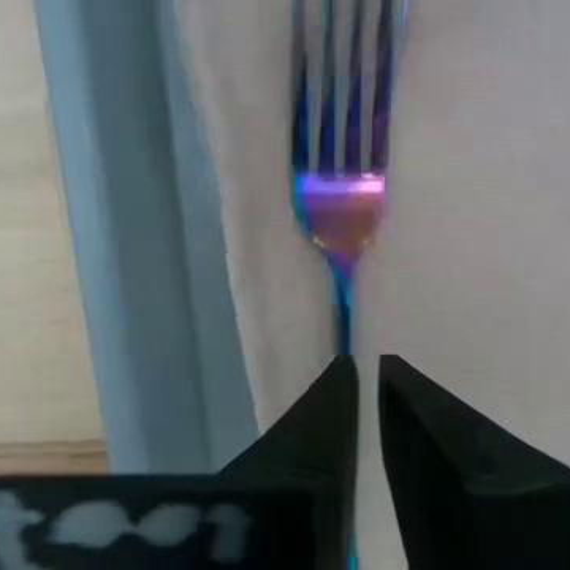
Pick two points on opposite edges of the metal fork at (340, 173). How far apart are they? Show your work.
Physical size ≈ 2.4 cm
Opposite edges: (293, 168), (383, 178)
Size in the image = √((383 − 293)² + (178 − 168)²) = 91 px
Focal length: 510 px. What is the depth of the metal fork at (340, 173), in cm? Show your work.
Depth = focal length × physical size / size in the image = 510 × 2.4 / 91 = 13.5 cm
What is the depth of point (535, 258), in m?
0.144
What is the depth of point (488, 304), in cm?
14.4
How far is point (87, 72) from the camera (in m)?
0.124
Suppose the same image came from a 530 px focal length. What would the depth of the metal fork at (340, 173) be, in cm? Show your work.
Depth = focal length × physical size / size in the image = 530 × 2.4 / 91 = 14.0 cm
